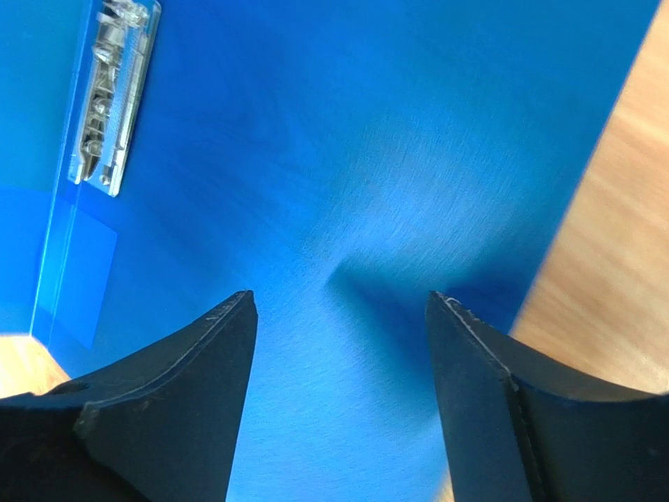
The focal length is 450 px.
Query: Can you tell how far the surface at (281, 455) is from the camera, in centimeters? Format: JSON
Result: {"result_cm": 19.5}
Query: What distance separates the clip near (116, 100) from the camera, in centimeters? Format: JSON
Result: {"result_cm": 22.8}
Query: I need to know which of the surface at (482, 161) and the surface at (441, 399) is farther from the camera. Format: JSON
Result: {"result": "surface at (482, 161)"}
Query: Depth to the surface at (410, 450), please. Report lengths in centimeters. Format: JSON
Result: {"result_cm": 16.5}
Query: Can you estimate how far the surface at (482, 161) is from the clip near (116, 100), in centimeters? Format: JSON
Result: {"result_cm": 18.5}
